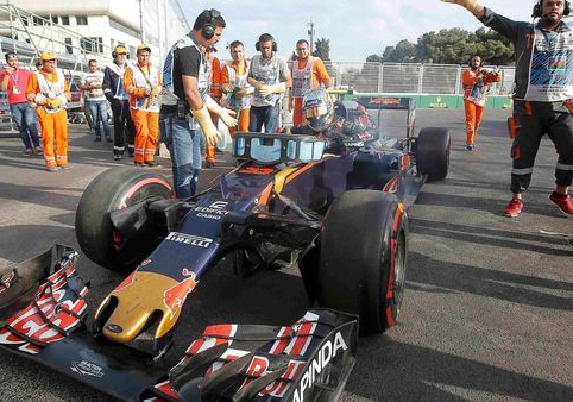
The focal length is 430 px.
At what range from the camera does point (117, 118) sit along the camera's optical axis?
26.2 feet

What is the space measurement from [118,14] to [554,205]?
54240 mm

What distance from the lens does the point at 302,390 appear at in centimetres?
146

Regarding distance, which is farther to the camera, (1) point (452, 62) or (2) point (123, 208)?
(1) point (452, 62)

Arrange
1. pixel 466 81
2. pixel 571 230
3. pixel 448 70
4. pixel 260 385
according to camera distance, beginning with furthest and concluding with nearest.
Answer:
pixel 448 70, pixel 466 81, pixel 571 230, pixel 260 385

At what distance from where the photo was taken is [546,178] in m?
5.63

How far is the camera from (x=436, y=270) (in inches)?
120

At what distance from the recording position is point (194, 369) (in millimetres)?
1579

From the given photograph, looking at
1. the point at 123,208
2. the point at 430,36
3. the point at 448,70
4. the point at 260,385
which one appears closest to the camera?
the point at 260,385

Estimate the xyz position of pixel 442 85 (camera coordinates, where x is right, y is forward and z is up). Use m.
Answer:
(8.47, 22.19, 6.28)

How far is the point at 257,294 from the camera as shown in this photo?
2.78 m

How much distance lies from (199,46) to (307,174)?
144 centimetres

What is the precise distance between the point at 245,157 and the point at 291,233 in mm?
1061

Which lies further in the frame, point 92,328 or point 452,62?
point 452,62

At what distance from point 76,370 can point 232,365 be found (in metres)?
0.73

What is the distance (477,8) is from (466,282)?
2.52m

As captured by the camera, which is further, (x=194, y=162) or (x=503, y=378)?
(x=194, y=162)

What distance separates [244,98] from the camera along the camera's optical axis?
6.74 metres

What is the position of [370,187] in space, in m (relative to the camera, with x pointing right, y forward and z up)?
(0.79, 3.90, 0.13)

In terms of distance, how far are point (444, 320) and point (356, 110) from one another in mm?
3407

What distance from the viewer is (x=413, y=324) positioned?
238 cm

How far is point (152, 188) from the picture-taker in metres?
3.04

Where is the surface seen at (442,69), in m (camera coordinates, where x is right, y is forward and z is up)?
(8.37, 21.91, 7.03)
